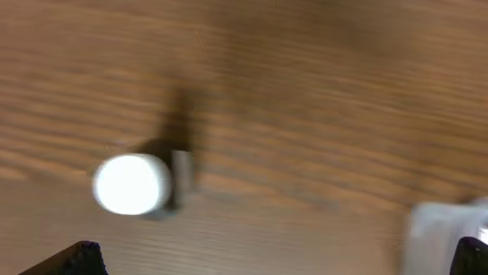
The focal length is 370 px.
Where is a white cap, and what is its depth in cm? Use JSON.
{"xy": [132, 180], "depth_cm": 17.8}
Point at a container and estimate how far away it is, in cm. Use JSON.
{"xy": [443, 223], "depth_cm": 30.2}
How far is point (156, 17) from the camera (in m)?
0.30
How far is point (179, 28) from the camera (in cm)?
30.2
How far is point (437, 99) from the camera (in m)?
0.31
